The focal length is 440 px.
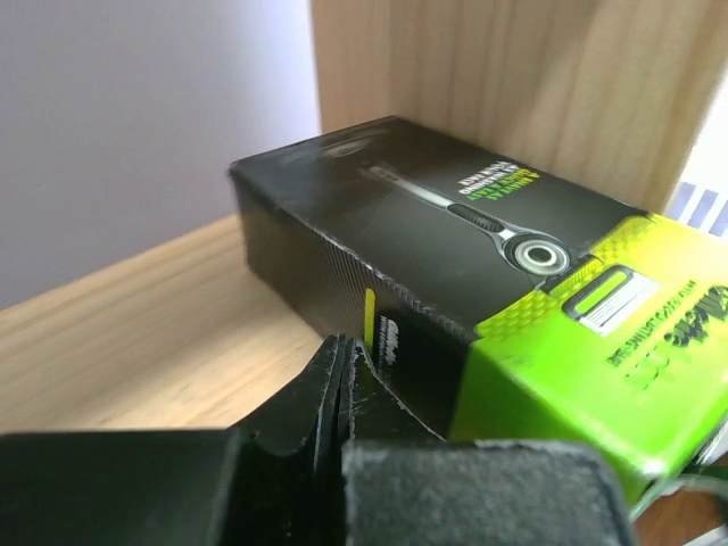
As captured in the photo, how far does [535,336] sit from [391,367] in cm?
5.0

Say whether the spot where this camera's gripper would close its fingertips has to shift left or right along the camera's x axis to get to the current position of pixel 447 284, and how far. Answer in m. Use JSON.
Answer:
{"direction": "right", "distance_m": 0.030}

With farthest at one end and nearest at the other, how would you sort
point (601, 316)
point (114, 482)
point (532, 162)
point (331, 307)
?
point (532, 162) → point (331, 307) → point (601, 316) → point (114, 482)

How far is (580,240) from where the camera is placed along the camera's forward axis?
0.484ft

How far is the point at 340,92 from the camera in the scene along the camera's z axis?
0.868ft

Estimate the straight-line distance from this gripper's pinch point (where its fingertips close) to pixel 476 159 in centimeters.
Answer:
10.4

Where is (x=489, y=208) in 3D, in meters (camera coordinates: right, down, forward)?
(0.043, -0.025, 0.162)

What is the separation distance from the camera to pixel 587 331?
0.377ft

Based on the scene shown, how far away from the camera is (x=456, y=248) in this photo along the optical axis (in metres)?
0.143

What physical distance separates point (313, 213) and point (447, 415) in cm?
8.2

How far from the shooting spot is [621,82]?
6.13 inches

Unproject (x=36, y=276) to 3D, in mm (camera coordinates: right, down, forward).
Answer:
(-196, 0, 257)

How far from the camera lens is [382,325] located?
0.463ft

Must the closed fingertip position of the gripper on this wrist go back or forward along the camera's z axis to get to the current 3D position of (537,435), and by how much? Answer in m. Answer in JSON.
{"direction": "back", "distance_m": 0.045}

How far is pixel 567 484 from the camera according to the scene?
31mm

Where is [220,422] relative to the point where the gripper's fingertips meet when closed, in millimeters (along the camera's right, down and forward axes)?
(-43, 25, 1)

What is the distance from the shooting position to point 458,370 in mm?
119

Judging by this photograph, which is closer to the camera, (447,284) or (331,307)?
(447,284)

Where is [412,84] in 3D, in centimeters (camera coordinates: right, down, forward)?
(2.0, -9.6, 22.0)

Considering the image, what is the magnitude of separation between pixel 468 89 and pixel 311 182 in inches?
3.35

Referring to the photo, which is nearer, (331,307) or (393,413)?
(393,413)

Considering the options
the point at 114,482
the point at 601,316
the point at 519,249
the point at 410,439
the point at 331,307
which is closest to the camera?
the point at 114,482

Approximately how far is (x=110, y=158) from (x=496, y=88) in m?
0.221

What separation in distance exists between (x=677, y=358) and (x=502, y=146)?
0.119 metres

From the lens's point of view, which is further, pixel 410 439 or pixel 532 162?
pixel 532 162

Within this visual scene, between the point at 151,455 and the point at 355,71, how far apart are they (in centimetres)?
24.9

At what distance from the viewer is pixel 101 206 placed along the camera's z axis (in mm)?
267
